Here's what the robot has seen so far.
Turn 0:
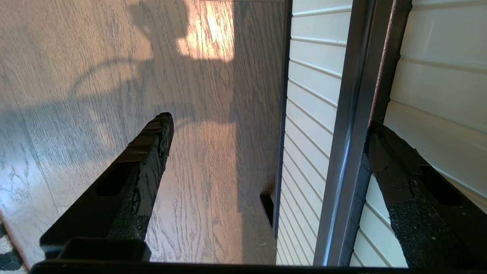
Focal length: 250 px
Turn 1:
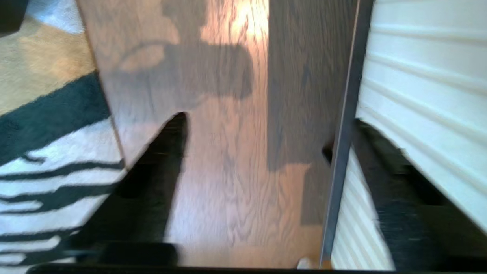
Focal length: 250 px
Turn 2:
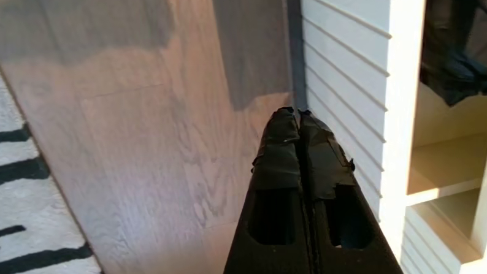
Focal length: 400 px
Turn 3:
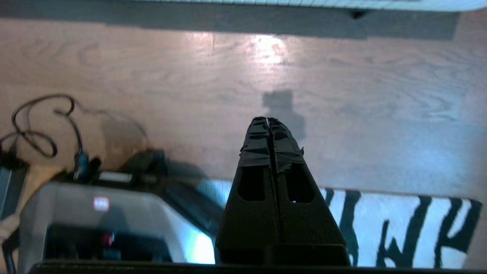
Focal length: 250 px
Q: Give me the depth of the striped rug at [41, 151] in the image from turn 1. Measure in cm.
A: 53.2
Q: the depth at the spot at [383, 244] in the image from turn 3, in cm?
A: 70.7
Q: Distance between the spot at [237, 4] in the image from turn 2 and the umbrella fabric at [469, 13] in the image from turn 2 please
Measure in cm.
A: 40.4
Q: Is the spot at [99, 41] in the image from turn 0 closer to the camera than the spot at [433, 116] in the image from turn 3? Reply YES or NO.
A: YES
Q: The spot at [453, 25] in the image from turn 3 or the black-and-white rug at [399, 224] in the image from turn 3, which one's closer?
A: spot at [453, 25] in the image from turn 3
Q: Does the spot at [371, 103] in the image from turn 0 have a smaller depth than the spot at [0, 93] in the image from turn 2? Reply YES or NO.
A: YES
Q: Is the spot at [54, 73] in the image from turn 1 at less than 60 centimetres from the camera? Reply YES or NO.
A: YES
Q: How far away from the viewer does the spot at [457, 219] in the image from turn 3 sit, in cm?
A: 66.7
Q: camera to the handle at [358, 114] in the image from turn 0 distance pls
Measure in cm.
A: 13.1
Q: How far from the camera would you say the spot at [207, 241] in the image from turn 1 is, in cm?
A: 67.5
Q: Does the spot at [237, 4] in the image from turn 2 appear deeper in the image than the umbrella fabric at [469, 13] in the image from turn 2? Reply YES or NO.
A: YES
